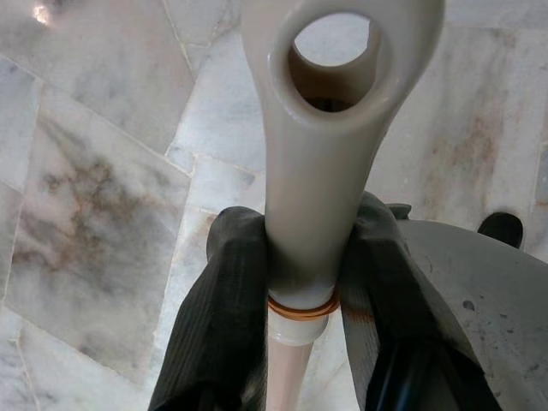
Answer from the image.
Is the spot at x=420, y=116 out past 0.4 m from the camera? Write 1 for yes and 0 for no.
1
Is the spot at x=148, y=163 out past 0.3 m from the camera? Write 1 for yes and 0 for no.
1
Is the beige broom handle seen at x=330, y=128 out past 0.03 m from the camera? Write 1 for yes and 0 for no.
1
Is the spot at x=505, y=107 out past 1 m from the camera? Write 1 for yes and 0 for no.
0
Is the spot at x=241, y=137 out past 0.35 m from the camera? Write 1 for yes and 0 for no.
1
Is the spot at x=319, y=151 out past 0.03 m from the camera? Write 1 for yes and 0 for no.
1
